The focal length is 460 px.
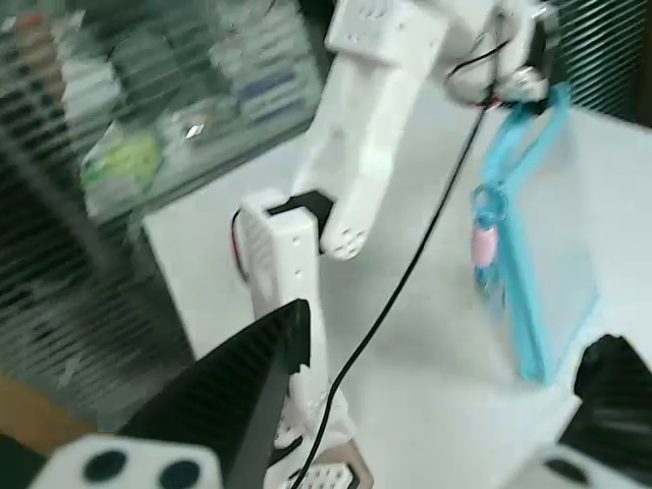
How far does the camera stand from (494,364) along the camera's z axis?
15.60 inches

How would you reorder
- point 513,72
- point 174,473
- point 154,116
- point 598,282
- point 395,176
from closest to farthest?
point 174,473
point 513,72
point 598,282
point 395,176
point 154,116

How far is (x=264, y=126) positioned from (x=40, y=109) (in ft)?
1.23

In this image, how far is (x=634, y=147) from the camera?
520mm

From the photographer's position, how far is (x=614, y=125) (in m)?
0.55

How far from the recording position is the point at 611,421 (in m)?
0.08

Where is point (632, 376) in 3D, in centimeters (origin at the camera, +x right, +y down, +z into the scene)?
(6.1, 2.7, 9.5)

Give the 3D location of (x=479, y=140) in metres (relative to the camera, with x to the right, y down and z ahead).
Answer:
(0.184, -0.136, 0.596)

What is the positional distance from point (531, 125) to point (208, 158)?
0.70 meters

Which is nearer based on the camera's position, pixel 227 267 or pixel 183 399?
pixel 183 399

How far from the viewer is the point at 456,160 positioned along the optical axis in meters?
0.58

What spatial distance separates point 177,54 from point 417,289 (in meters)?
0.59

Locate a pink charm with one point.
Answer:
[482,246]

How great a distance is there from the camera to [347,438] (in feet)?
1.22

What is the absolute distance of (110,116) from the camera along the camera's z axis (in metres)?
0.78

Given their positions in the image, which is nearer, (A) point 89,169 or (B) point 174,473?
(B) point 174,473

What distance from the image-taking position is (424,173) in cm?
57.6

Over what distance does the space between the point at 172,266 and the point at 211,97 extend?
1.312 ft
